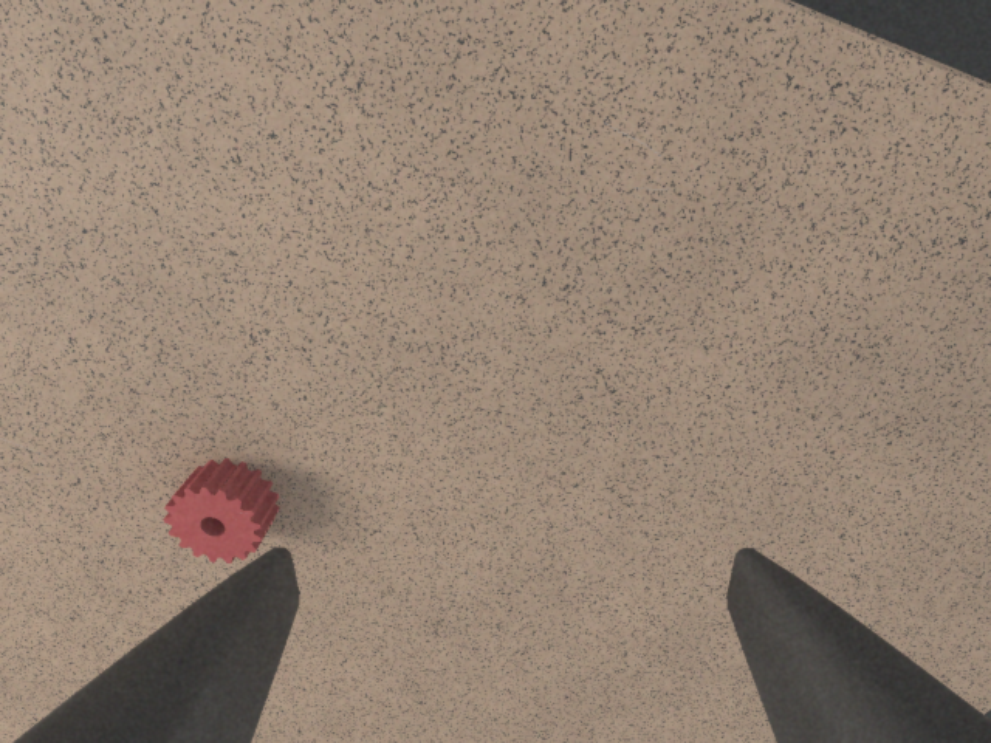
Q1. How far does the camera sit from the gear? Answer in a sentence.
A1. The z-distance from the camera to the gear is 0.270m.

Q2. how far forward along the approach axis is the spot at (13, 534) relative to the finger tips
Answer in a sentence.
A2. The approach-axis offset between the TCP and the spot at (13, 534) is 0.144m.

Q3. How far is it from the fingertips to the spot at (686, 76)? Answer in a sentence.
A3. The gap between the jaw tips and the spot at (686, 76) is about 0.180m.

